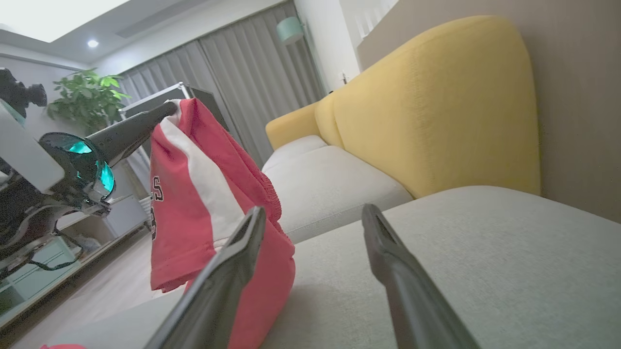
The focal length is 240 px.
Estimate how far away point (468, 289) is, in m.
0.24
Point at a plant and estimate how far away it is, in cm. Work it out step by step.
Position in the image: (89, 104)
Opposite edges: (79, 126), (96, 73)
Size in pixels = √((96 - 79)² + (126 - 73)²) = 56 px
Physical size ≈ 62.3 cm
Distance = focal length · physical size / size in pixels = 240 · 62.3 / 56 = 267.0 cm
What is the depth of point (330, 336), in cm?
24.7
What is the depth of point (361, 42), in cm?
150.3
